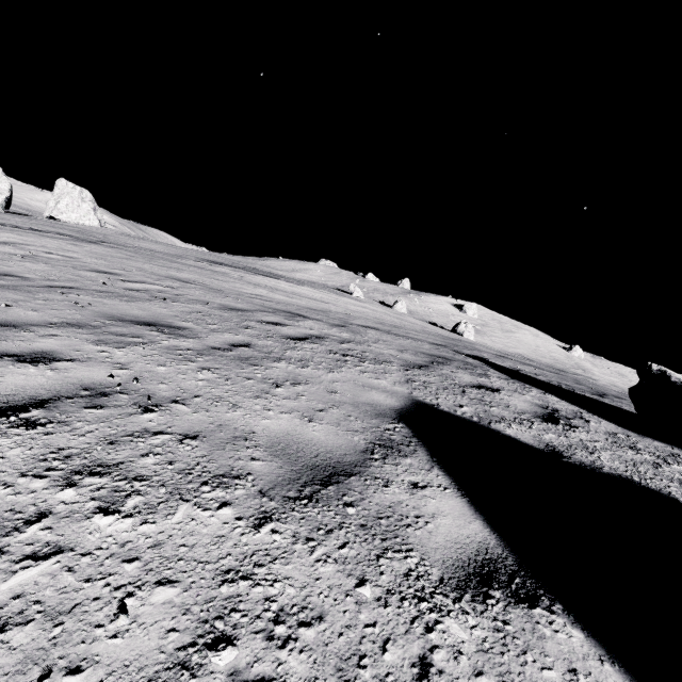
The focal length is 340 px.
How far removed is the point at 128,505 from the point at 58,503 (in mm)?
322

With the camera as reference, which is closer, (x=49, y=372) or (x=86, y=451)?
(x=86, y=451)

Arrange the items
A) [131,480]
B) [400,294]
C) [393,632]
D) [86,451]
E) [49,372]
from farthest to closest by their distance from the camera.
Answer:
[400,294]
[49,372]
[86,451]
[131,480]
[393,632]

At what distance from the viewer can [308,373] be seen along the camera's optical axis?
14.5 feet

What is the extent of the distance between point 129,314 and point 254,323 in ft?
6.77

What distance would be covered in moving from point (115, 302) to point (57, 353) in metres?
2.88

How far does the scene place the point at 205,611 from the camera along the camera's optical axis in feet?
4.50

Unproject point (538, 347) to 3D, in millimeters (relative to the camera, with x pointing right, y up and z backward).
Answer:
(37245, -1305, -64250)

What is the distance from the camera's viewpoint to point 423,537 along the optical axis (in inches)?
78.1

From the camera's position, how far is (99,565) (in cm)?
146

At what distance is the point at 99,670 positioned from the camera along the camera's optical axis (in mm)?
1140

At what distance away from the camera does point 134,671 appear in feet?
3.79

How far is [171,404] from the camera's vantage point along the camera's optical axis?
286 centimetres

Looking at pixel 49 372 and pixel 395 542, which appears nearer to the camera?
pixel 395 542

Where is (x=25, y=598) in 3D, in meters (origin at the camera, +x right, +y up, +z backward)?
(-1.20, -0.98, -1.30)

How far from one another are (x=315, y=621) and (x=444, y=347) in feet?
28.7

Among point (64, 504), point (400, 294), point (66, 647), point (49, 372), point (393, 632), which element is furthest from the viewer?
point (400, 294)

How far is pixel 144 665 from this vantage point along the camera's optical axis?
3.85 feet

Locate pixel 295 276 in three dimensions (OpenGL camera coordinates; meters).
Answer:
(-9.64, 13.72, -72.56)

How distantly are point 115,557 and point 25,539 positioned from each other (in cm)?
41

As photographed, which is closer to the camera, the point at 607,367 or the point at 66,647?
the point at 66,647

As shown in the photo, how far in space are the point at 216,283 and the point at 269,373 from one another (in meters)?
8.60

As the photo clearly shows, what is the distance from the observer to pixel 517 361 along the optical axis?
12273 millimetres
